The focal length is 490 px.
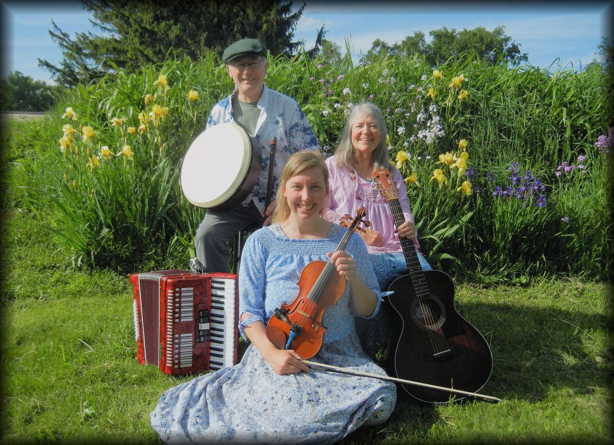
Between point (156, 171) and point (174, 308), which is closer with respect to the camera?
point (174, 308)

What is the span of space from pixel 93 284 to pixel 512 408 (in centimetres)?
366

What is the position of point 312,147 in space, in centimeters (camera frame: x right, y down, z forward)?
(4, -58, 378)

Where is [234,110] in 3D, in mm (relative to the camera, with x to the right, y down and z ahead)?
(-565, -870, 3850)

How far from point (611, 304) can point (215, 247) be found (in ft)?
10.6

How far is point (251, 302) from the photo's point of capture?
8.18 feet

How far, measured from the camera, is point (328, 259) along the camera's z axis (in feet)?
8.16

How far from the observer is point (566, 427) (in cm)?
237

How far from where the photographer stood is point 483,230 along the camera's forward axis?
4.74 m

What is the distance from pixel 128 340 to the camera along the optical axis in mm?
3480

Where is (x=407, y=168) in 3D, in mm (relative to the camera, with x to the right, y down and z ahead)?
(1000, -539, 4906)

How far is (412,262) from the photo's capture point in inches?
110

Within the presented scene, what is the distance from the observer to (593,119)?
18.7ft

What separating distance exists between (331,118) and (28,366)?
361cm

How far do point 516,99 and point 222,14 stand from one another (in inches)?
626

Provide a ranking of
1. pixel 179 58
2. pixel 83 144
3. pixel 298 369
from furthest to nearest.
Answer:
pixel 179 58 → pixel 83 144 → pixel 298 369

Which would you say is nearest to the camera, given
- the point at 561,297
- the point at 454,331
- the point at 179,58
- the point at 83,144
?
the point at 454,331

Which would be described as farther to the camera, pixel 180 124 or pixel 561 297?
pixel 180 124

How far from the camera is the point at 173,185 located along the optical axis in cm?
486

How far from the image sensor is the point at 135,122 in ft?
17.7

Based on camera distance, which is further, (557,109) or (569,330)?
(557,109)

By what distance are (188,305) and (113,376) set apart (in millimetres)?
664

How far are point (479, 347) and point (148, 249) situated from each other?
10.8 ft
